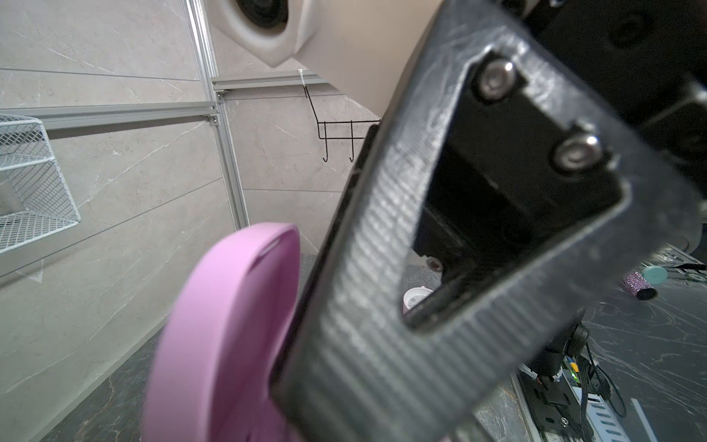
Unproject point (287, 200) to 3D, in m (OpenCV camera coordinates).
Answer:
(-0.214, -0.033, 0.805)

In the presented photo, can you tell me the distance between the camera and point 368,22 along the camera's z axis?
0.080m

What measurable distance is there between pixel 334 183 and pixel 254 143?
27.1cm

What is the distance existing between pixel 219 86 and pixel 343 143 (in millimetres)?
375

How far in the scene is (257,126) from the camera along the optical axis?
0.733m

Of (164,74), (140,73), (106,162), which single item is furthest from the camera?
(164,74)

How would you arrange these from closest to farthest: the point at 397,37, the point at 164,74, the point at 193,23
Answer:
the point at 397,37, the point at 164,74, the point at 193,23

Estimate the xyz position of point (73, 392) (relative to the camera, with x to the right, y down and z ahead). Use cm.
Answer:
(-48.7, 29.7, 43.0)

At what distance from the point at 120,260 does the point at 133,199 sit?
0.120 meters

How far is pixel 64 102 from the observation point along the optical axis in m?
0.408

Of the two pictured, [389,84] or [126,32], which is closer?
[389,84]

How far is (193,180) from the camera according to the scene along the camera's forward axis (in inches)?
26.20

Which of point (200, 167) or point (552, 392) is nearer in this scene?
point (552, 392)

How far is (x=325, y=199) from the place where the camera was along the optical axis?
0.777m

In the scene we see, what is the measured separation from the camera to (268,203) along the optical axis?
82.2 centimetres

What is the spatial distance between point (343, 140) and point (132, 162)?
1.578 ft

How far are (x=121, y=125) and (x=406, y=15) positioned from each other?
0.644 meters

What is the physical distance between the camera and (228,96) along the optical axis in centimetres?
71.6

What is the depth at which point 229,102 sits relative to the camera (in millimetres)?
723

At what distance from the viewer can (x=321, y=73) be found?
9.7 centimetres

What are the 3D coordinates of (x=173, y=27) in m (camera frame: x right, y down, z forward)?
(-0.432, -0.413, 0.591)

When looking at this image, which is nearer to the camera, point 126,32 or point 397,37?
point 397,37

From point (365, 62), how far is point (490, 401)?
19.61 inches
